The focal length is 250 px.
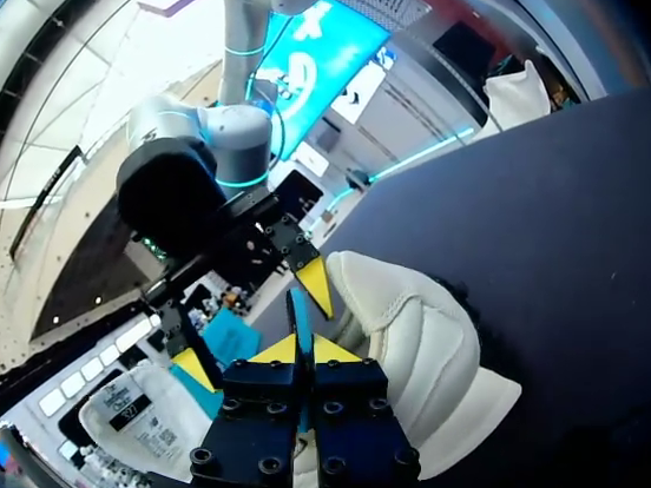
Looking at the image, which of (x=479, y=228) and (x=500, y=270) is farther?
(x=479, y=228)

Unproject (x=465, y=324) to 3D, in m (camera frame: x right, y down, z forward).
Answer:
(0.064, 0.036, 0.097)

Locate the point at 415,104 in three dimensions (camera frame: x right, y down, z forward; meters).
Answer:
(1.318, -1.962, 2.985)

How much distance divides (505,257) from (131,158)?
0.951 ft

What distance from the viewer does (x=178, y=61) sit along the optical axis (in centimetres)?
327.8

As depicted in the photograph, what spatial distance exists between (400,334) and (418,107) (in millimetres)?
3775

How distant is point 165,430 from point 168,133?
0.828 ft

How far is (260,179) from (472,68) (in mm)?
1754

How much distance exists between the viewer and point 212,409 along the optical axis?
313 mm

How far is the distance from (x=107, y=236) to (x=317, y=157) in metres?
5.393

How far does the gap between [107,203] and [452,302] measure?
6.075m

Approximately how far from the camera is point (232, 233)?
6.99 inches

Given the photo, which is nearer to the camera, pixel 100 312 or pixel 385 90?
pixel 385 90

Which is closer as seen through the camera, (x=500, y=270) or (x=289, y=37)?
(x=500, y=270)

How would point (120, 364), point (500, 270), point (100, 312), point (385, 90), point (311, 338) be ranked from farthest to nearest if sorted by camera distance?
point (100, 312), point (120, 364), point (385, 90), point (500, 270), point (311, 338)

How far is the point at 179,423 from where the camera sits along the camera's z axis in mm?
107

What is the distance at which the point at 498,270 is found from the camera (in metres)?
0.171

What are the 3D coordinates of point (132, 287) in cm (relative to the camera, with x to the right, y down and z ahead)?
(-495.8, 115.4, 499.2)

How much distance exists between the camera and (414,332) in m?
0.089

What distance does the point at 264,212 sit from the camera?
0.570ft

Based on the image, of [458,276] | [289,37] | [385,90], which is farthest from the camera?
[385,90]

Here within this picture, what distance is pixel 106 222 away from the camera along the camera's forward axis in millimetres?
4021

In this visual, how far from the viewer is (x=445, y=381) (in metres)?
0.083
